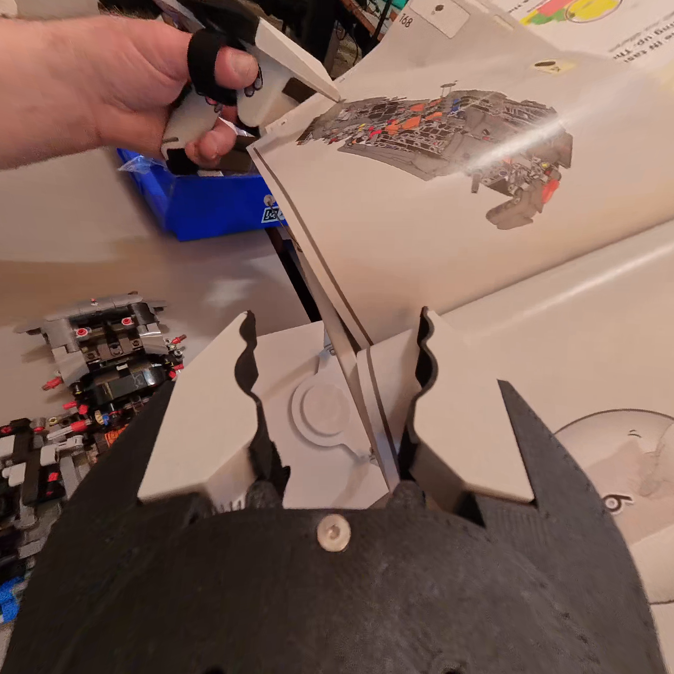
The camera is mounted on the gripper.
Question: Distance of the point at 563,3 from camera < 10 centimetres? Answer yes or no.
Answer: no

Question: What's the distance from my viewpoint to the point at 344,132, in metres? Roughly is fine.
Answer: 0.19 metres

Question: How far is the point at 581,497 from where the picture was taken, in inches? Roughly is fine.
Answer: 2 inches

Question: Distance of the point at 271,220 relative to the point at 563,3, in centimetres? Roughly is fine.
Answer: 35 centimetres

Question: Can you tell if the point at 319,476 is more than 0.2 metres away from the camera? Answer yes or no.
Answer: yes

